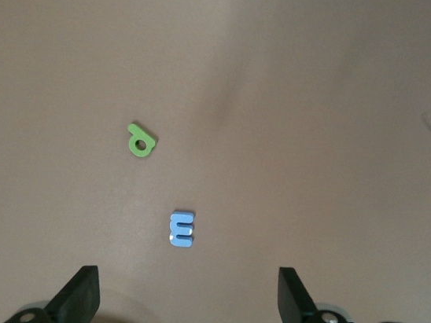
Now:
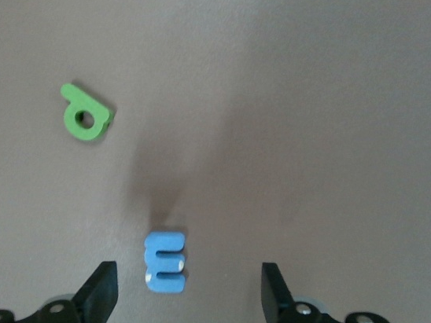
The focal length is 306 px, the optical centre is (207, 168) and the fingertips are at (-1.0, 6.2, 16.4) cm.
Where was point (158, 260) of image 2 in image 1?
[178, 228]
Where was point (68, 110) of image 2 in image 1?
[131, 139]
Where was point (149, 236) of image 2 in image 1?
[173, 213]
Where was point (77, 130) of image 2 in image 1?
[135, 150]
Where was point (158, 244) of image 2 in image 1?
[178, 219]
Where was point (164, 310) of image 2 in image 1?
[179, 257]
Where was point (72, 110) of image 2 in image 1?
[133, 139]
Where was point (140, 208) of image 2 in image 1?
[169, 197]
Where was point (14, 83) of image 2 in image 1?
[99, 121]
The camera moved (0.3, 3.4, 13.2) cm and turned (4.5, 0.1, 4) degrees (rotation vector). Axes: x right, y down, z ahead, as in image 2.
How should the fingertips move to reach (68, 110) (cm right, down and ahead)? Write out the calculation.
In image 1: (131, 139)
Lens distortion: small
Without the rotation = (131, 139) rotated by (-4.5, -0.1, -4) degrees = (130, 168)
Disparity in x = 130 - 68 = 62 px
Pixels from centre = 130 - 207 = -77 px
Depth = (focal length * move right - pixels from centre * move ahead) / disparity = (306 * 0.3 - (-77) * 13.2) / 62 = (91.8 - (-1016.4)) / 62 = 1108.2 / 62 = 17.9 cm
Right of the camera = (x - centre x) * depth / focal length = (68 - 207) * 17.9 / 306 = -8.1 cm
Down from the camera = (y - centre y) * depth / focal length = (110 - 168) * 17.9 / 306 = -3.4 cm
Offset = (right, down, depth) - fingertips = (-8.1, -3.4, 17.9) - (-1.0, 6.2, 16.4) = (-7.1, -9.6, 1.5) cm
If I closed now, would that point be between the fingertips? no
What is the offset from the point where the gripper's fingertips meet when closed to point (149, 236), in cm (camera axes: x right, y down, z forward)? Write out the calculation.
In image 1: (173, 213)
Lens distortion: small
Without the rotation = (173, 213) rotated by (-4.5, -0.1, -4) degrees = (176, 240)
Disparity in x = 176 - 149 = 27 px
Pixels from centre = 176 - 207 = -31 px
Depth = (focal length * move right - pixels from centre * move ahead) / disparity = (306 * 0.3 - (-31) * 13.2) / 27 = (91.8 - (-409.2)) / 27 = 501 / 27 = 18.6 cm
Right of the camera = (x - centre x) * depth / focal length = (149 - 207) * 18.6 / 306 = -3.5 cm
Down from the camera = (y - centre y) * depth / focal length = (236 - 168) * 18.6 / 306 = 4.1 cm
Offset = (right, down, depth) - fingertips = (-3.5, 4.1, 18.6) - (-1.0, 6.2, 16.4) = (-2.5, -2.1, 2.2) cm
If I closed now, would that point be between the fingertips? no
